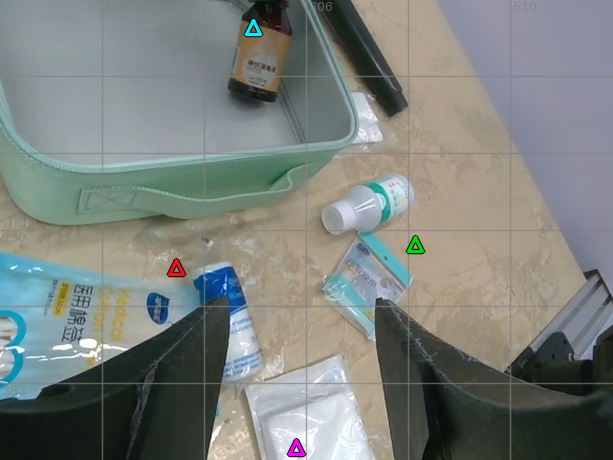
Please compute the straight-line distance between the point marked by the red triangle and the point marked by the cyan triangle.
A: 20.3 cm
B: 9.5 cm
A
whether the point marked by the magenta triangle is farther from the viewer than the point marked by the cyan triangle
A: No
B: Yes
A
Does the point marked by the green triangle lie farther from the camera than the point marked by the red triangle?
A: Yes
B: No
A
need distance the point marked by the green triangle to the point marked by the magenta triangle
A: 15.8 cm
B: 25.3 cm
B
